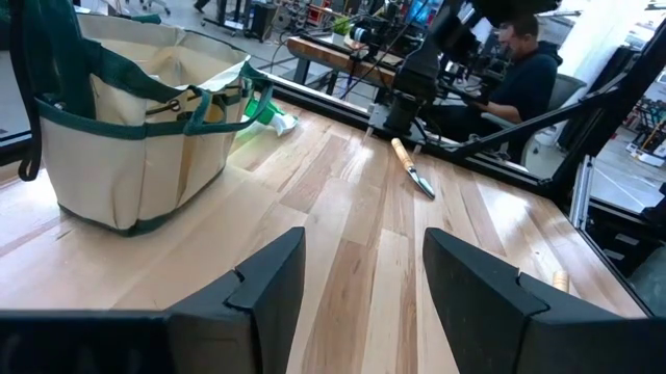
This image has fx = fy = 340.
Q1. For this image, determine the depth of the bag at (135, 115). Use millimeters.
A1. 232 mm

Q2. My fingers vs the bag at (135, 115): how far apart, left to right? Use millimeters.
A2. Left: 149 mm

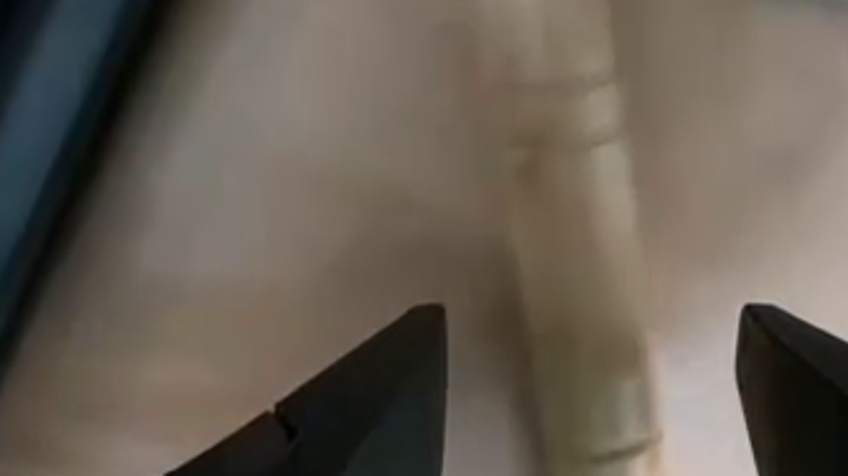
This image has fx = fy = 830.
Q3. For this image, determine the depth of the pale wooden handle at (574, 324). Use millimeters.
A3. 127 mm

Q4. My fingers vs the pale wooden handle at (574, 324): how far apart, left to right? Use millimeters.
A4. Left: 1 mm

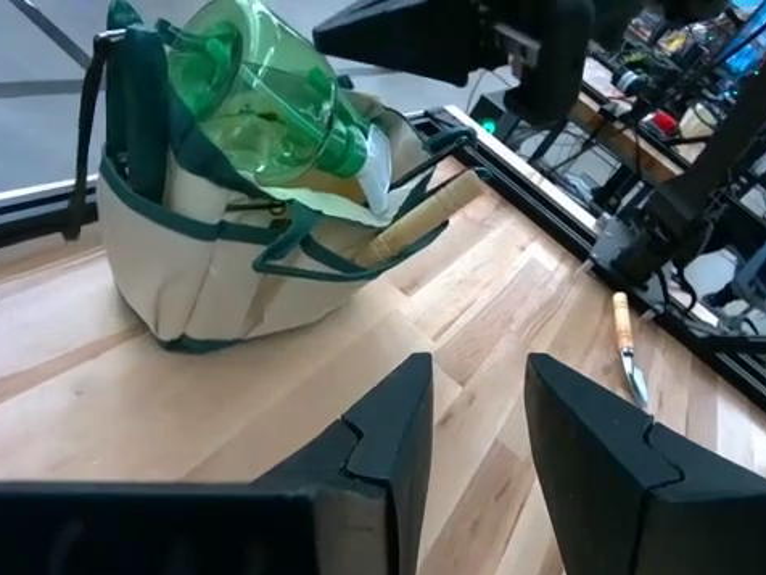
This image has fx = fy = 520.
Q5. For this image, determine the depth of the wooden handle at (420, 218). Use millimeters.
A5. 304 mm

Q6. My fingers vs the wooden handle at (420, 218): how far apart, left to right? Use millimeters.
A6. Left: 17 mm

